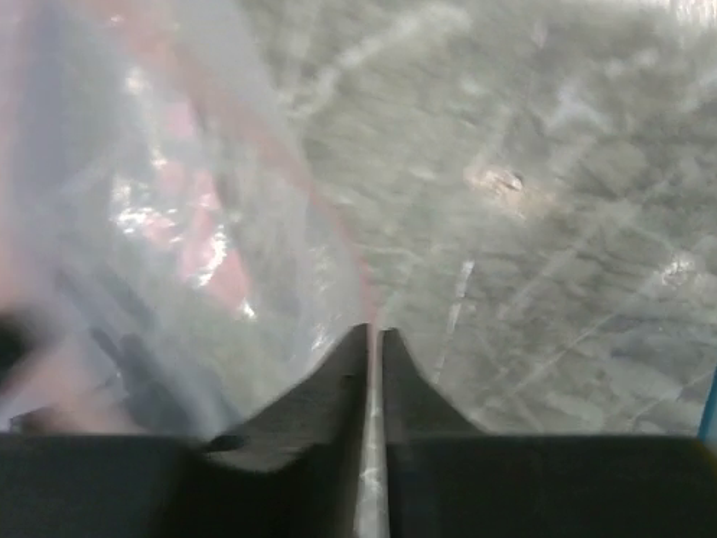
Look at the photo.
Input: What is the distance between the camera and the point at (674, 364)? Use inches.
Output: 8 inches
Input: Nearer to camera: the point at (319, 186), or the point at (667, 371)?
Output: the point at (667, 371)
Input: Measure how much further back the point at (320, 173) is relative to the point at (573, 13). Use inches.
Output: 5 inches
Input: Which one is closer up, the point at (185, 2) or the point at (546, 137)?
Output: the point at (546, 137)
